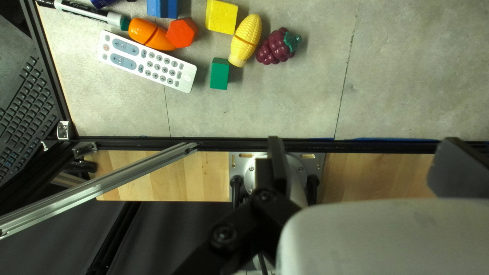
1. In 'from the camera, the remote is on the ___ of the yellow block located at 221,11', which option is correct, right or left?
Left.
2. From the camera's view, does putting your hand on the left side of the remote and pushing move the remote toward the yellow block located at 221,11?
Yes.
